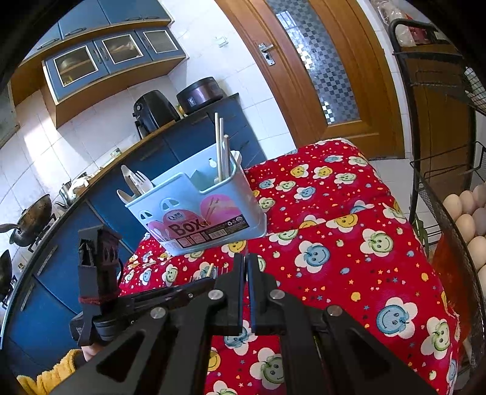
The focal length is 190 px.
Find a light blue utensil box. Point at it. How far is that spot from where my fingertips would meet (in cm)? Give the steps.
Where the fingertips would meet: pixel (245, 262), depth ≈ 12.9 cm
Light blue utensil box: pixel (189, 213), depth ≈ 24.7 cm
Ahead = object depth - fingertip depth = 24.7 - 12.9 = 11.8 cm
Right of the fingertips ≈ -7.4 cm
Down from the fingertips ≈ -3.4 cm
Distance = √(ahead² + right² + down²) = √(11.8² + (-7.4)² + (-3.4)²) = 14.3 cm
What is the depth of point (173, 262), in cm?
29.5
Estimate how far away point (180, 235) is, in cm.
28.1
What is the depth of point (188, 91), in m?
1.054
